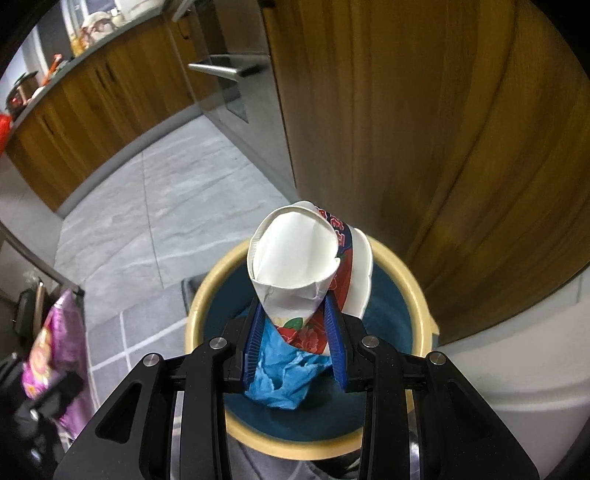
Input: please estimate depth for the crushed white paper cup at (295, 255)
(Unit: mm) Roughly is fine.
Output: 111 millimeters
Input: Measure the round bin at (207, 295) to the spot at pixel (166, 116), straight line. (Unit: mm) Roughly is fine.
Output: 1288 millimeters
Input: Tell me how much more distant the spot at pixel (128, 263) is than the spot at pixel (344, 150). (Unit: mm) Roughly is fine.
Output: 350 millimeters
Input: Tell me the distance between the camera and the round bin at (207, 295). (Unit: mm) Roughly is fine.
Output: 240 millimeters
